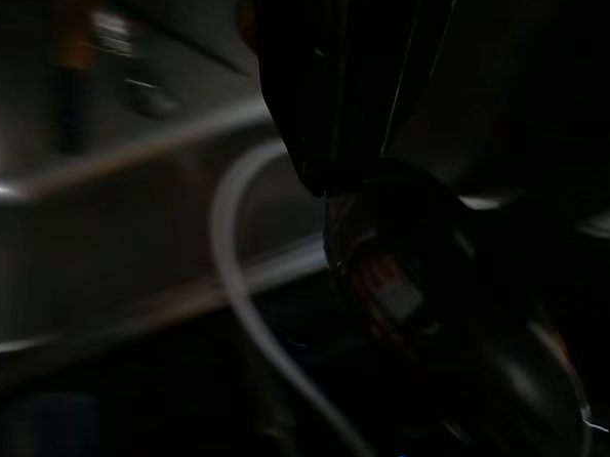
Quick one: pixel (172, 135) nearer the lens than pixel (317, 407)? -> no
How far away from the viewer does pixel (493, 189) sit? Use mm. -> ~388 millimeters
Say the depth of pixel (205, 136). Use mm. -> ~465 millimeters
